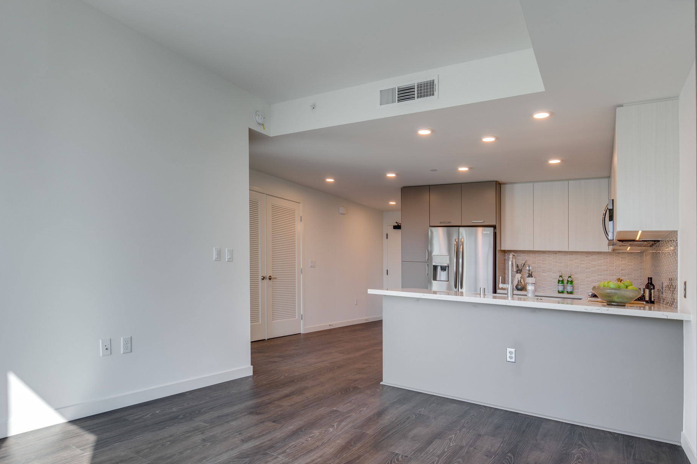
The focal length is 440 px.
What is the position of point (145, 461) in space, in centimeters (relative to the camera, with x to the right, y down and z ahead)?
(-108, 123, 238)

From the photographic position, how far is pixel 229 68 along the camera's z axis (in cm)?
379

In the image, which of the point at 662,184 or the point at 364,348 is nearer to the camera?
the point at 662,184

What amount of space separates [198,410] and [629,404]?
294cm

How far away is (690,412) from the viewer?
260 centimetres

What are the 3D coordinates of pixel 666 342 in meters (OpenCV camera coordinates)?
(2.02, 0.71, 2.80)

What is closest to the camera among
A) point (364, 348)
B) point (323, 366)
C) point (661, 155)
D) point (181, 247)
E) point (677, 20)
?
point (677, 20)

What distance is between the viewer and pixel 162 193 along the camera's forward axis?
11.5ft

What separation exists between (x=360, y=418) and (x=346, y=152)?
2.89m

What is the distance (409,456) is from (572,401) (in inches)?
53.4

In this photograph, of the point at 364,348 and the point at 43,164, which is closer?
the point at 43,164

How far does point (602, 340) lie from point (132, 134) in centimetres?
369

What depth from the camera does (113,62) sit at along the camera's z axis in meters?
3.21

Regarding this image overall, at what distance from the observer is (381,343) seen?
6085 millimetres

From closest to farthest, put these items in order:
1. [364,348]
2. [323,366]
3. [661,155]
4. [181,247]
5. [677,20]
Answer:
[677,20] → [661,155] → [181,247] → [323,366] → [364,348]

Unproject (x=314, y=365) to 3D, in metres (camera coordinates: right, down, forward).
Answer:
(-0.36, 1.43, 4.75)

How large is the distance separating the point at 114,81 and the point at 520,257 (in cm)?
579

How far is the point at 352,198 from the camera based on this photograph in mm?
8242

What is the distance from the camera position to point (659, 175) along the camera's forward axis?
10.1 feet

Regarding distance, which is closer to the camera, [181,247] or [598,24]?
[598,24]

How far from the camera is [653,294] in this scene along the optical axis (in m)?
4.99

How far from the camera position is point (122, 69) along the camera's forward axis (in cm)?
327

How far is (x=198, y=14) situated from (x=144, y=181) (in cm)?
128
